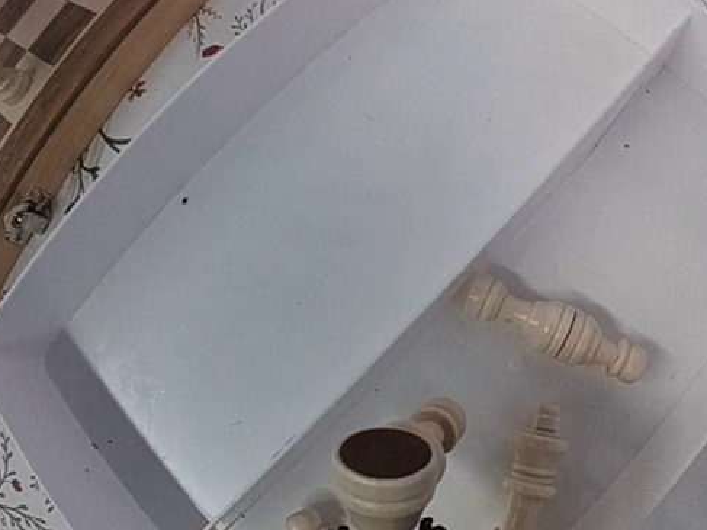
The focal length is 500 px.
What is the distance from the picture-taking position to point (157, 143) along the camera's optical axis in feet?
0.496

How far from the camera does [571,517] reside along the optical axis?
128 mm

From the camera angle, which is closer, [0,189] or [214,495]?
[214,495]

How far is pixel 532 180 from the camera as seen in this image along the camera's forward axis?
15.5 centimetres

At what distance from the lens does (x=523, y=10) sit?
17.3 cm

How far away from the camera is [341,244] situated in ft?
0.529

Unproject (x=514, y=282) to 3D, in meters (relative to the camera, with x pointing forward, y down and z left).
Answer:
(0.149, 0.005, -0.050)

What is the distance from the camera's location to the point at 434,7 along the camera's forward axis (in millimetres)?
179

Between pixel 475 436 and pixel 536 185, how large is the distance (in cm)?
8.3

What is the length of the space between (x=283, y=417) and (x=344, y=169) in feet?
0.278

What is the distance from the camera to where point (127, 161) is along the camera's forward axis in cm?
14.7

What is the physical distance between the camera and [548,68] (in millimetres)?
164

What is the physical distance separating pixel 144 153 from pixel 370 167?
76mm

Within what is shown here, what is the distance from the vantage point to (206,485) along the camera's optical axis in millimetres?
150

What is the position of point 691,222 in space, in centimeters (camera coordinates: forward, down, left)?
(14.2, -1.6, -11.5)

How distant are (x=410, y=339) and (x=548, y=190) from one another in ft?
0.211

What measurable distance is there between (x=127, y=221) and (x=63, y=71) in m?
0.081

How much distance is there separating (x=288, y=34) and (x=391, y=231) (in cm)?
7.8

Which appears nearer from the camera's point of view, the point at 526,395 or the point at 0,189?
the point at 526,395

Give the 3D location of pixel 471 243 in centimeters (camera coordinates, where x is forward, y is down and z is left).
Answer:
(15.4, -0.7, -3.7)

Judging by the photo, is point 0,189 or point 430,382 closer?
point 430,382
